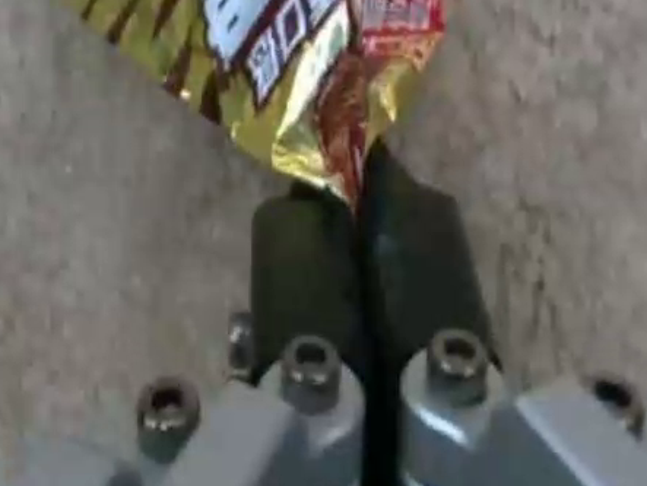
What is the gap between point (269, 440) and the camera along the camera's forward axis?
8.0 centimetres

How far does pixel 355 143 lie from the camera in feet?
0.395

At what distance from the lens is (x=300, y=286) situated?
0.106 metres

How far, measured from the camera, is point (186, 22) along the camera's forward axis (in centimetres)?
11.4

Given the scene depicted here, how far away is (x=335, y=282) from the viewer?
0.352 feet

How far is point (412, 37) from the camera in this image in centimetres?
12.3

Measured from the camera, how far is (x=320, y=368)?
9.2 centimetres

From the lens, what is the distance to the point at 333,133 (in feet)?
0.389

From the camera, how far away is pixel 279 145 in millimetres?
118
